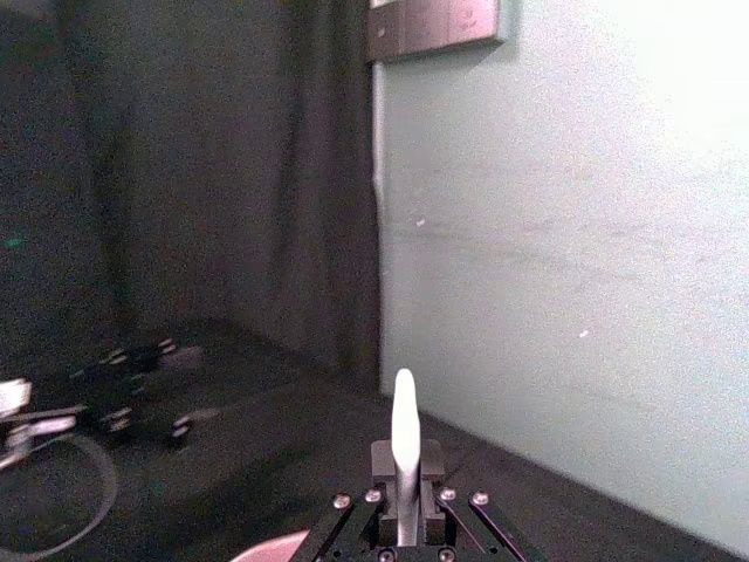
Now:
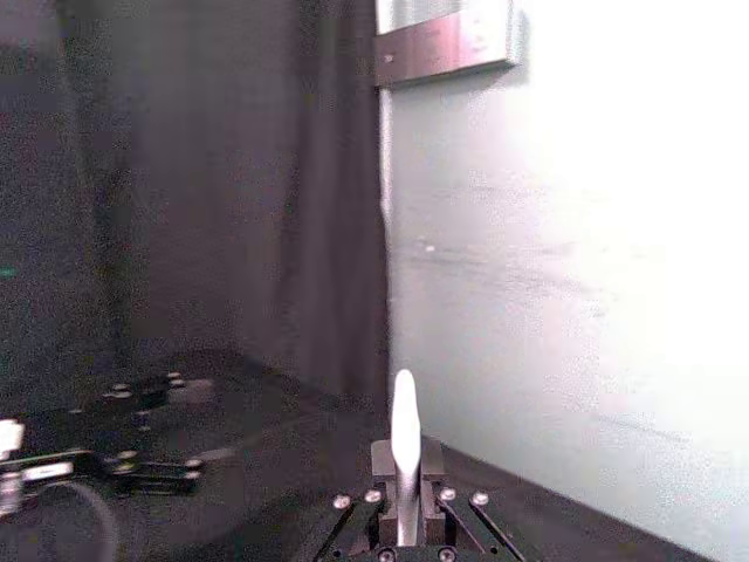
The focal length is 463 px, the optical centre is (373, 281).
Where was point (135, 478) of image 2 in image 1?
[128, 435]
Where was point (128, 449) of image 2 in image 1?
[123, 407]
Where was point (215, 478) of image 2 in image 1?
[205, 434]
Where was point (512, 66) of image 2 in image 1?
[501, 43]
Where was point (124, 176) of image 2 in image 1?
[121, 150]
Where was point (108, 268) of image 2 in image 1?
[107, 240]
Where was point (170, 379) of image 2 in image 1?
[162, 347]
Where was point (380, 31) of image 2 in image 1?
[374, 4]
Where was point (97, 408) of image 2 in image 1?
[95, 371]
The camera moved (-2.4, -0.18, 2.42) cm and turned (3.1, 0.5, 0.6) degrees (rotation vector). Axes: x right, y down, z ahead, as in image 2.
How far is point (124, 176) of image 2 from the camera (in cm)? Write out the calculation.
In image 1: (121, 150)
Lens distortion: small
Corrected for the turn = (121, 150) rotated by (-3.1, -0.5, -0.6) degrees = (118, 179)
Shift in x = 118 - 124 = -6 px, too small to triangulate
Depth by eye ≈ 70.1 cm
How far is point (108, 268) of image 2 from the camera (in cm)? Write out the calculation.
In image 1: (107, 240)
Lens distortion: small
Corrected for the turn = (107, 240) rotated by (-3.1, -0.5, -0.6) degrees = (102, 268)
Shift in x = 102 - 108 = -6 px, too small to triangulate
Depth by eye ≈ 71.5 cm
